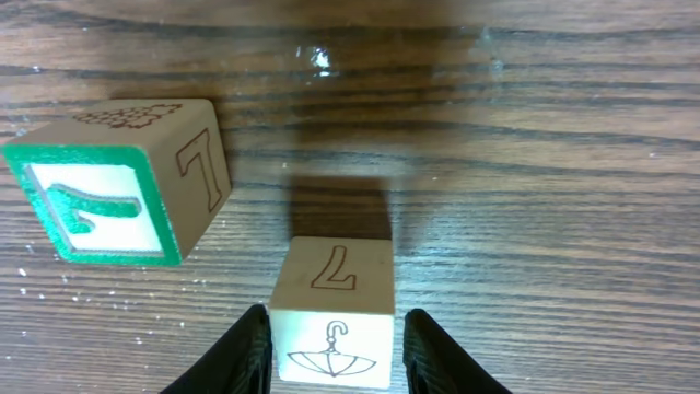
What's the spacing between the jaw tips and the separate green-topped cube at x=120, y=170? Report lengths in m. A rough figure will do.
0.06 metres
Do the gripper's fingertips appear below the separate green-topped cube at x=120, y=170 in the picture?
yes
